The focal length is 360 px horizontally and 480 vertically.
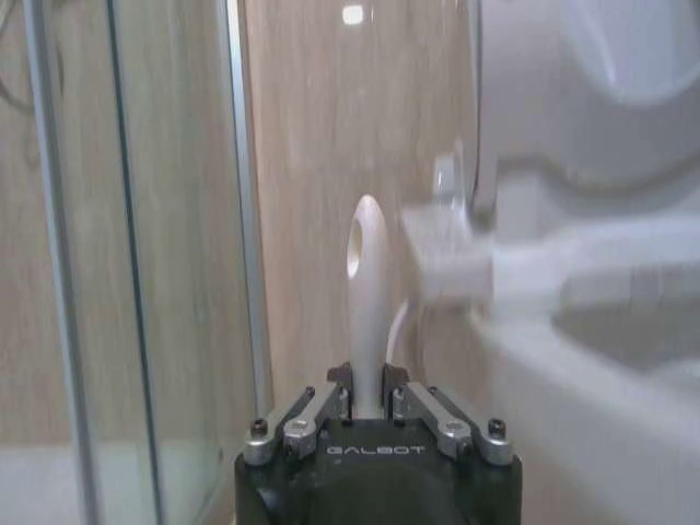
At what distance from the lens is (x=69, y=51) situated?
38.7 cm

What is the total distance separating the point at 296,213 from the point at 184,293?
265mm

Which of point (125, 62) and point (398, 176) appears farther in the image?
point (398, 176)

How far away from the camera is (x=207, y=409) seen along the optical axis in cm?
69.0

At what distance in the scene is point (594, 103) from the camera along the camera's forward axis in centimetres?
38.0

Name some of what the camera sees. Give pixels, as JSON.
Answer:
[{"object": "toilet brush", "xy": [365, 287]}]

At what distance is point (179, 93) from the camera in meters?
0.615

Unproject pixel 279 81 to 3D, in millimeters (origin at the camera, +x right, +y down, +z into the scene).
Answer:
(-165, -313, 796)

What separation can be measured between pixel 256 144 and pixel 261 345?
0.336 metres

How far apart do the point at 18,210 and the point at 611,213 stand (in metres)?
1.199

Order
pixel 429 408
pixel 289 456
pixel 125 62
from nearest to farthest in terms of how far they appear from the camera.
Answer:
pixel 289 456 → pixel 429 408 → pixel 125 62

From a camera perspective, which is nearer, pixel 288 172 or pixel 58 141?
pixel 58 141

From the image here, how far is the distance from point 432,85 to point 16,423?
1.136 meters

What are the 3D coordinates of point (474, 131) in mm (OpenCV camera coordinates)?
(138, -115, 401)

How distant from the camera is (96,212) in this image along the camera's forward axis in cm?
42.5

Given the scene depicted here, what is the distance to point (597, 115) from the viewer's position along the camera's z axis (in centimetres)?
38.1

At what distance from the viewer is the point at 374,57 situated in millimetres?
781

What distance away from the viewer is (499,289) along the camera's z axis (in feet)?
1.222
